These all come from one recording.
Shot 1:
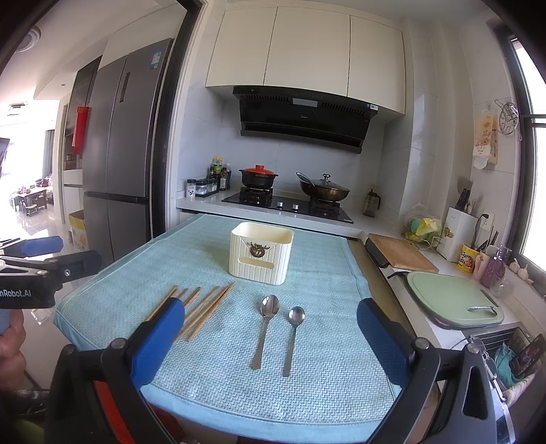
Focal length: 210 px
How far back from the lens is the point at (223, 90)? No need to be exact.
About 1122mm.

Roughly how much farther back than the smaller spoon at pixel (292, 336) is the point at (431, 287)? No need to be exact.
About 77mm.

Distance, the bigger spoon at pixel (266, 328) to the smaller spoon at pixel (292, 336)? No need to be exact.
About 57mm.

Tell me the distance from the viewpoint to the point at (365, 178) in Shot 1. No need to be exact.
About 1434mm.

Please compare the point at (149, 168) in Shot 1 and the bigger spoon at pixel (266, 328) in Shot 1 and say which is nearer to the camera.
The bigger spoon at pixel (266, 328) in Shot 1.

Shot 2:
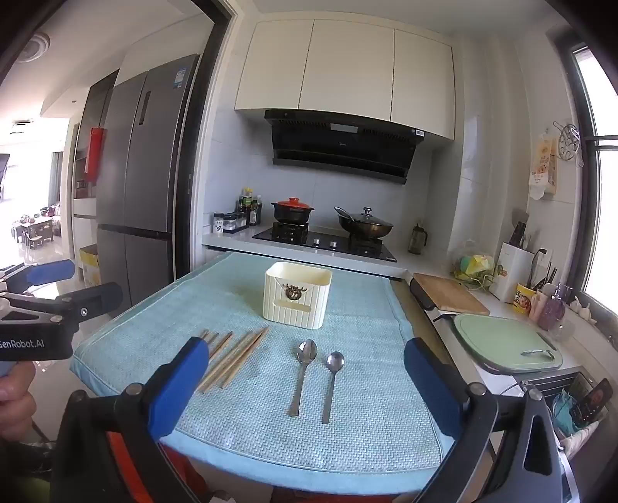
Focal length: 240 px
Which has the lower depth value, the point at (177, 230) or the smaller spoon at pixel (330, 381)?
The smaller spoon at pixel (330, 381).

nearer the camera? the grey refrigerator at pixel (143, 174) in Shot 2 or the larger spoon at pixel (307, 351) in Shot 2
The larger spoon.

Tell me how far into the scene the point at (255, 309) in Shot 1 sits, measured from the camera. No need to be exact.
About 457mm.

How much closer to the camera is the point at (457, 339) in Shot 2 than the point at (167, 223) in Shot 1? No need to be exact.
611mm.

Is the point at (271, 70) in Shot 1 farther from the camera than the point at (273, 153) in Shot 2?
No.

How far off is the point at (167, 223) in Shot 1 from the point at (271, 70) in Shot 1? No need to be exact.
About 1094mm.

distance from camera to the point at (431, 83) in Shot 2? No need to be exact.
About 891mm.

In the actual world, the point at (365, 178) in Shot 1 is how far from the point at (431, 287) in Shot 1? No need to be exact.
About 1163mm.

